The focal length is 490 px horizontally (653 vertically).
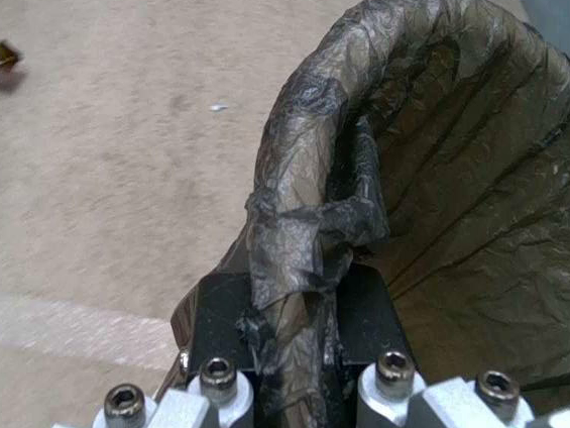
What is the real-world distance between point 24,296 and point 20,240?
0.057 m

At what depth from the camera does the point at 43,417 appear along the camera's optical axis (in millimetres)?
438

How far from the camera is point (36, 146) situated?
0.593m

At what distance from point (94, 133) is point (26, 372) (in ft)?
0.858

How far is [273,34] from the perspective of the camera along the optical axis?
0.846m

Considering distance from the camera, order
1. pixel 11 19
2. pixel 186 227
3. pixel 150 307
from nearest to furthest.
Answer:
pixel 150 307 → pixel 186 227 → pixel 11 19

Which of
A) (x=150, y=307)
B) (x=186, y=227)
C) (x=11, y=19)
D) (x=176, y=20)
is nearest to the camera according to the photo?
(x=150, y=307)

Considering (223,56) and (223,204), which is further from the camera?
(223,56)

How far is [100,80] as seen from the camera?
681 mm

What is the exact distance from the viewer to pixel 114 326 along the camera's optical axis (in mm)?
502

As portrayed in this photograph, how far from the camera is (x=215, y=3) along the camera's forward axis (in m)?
0.850

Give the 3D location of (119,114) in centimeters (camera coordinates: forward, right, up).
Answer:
(65.8, -22.7, 10.2)

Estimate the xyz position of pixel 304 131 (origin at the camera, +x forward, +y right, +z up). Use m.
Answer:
(0.132, 0.005, 0.016)

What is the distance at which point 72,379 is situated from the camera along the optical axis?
46.2cm

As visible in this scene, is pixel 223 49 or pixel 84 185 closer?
pixel 84 185

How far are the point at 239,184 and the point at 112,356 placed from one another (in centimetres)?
24.4

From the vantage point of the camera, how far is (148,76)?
0.712m

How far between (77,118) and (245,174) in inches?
9.11

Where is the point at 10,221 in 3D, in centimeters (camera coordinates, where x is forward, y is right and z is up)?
(53.0, -31.1, -0.6)

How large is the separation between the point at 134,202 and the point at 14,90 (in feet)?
0.706

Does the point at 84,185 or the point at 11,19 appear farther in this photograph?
the point at 11,19

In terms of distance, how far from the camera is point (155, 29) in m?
0.773

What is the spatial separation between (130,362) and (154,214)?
0.153m
